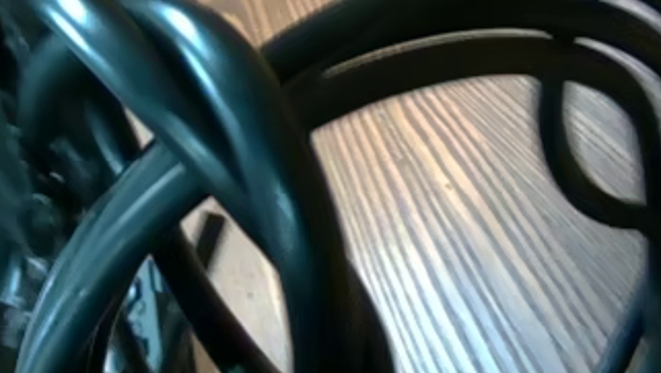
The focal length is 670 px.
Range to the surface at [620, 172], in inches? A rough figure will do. Around 9 in
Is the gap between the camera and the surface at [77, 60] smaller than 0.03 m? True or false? False
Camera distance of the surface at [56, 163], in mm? Around 91 mm
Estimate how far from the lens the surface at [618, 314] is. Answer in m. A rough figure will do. Around 0.22 m
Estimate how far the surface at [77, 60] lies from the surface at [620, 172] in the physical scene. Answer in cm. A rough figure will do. Around 20 cm
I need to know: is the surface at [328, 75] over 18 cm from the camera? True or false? False
